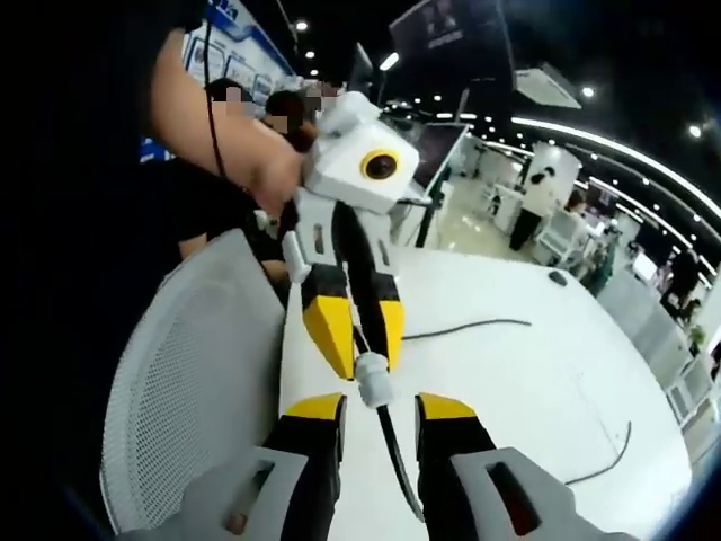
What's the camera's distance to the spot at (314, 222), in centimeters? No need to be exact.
15 centimeters
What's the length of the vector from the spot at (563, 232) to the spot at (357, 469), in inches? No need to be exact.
115 inches
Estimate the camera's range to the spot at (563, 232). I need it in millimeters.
2004 millimeters
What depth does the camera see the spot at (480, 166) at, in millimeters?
4893 millimeters
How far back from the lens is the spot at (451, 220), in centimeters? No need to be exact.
358 centimeters
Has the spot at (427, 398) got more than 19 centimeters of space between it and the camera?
no
